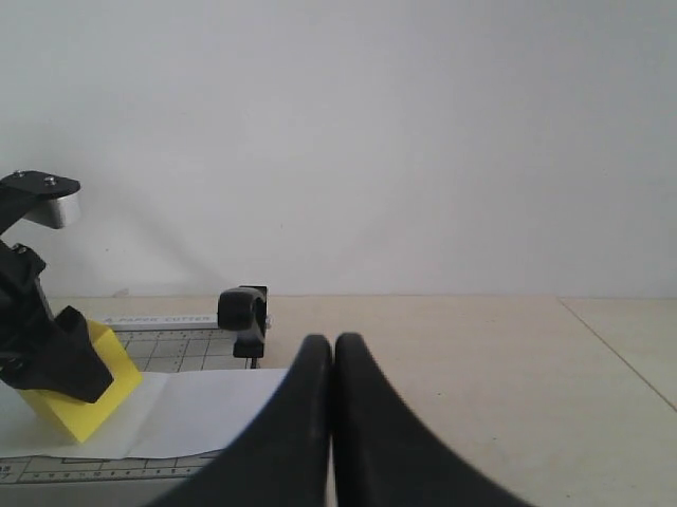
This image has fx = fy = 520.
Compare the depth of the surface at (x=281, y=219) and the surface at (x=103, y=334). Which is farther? the surface at (x=281, y=219)
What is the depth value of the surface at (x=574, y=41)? 60.0 cm
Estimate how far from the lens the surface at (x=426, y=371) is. 55.5 cm
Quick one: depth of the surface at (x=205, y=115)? 61.8 cm
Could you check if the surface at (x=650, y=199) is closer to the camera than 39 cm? no
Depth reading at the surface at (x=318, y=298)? 70.9 cm
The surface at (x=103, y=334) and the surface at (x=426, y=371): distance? 32.4 cm
